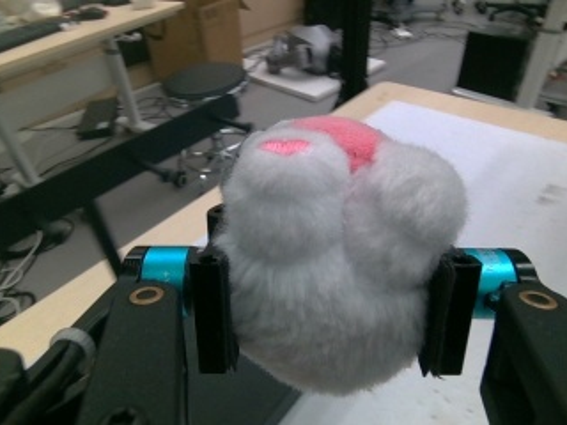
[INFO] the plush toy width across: 44 mm
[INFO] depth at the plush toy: 78 mm
